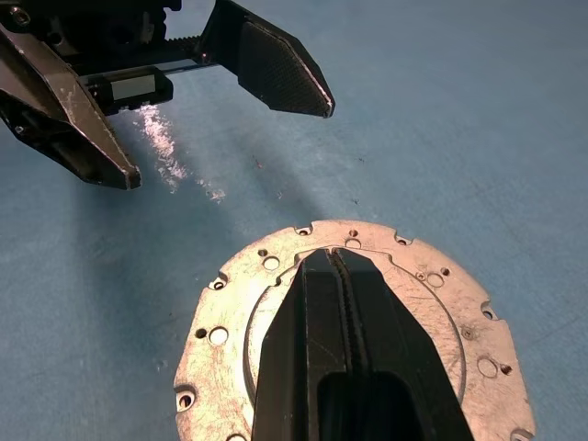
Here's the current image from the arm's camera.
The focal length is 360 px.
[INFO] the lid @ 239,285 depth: 4.3 inches
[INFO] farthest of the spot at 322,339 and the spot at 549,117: the spot at 549,117
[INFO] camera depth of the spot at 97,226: 7.0 inches
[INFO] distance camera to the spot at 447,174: 7.9 inches
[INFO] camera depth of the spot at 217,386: 3.5 inches
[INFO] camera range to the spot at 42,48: 4.0 inches
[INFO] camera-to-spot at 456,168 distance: 8.0 inches
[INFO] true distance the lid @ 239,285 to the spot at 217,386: 1.2 inches
